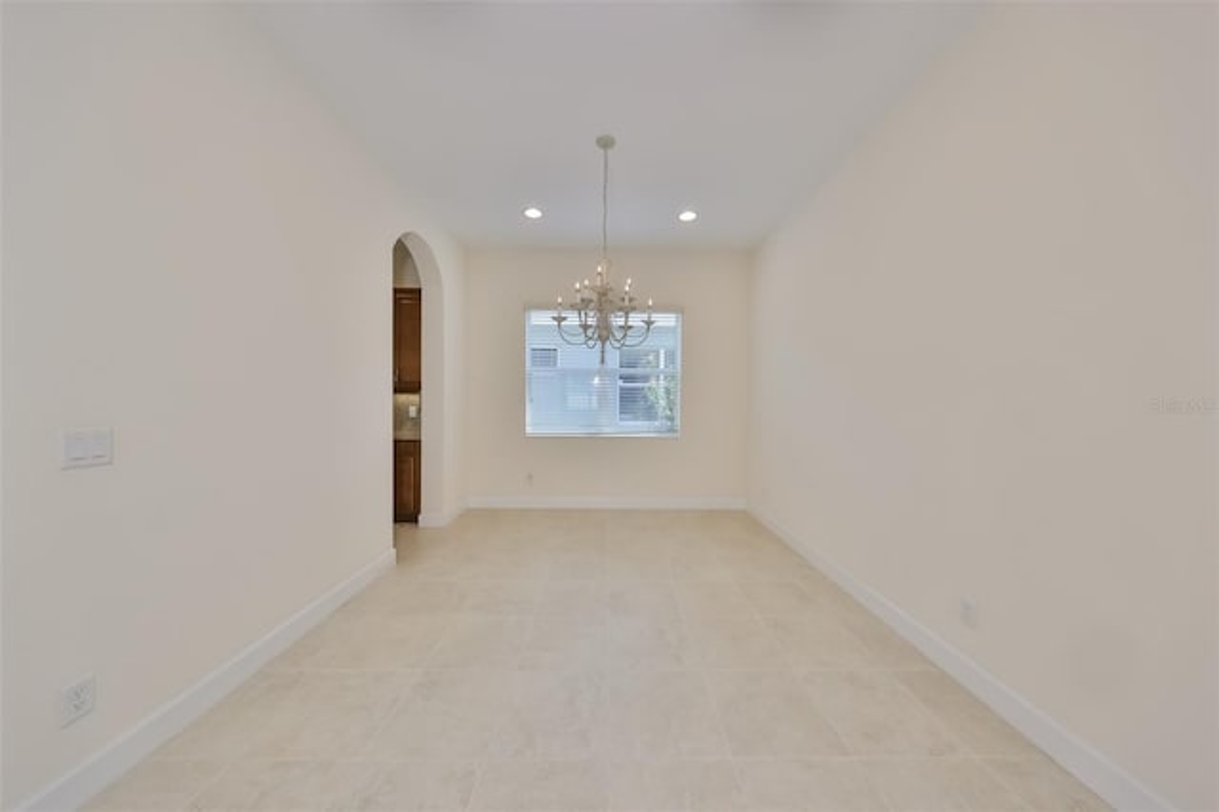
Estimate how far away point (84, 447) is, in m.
1.503
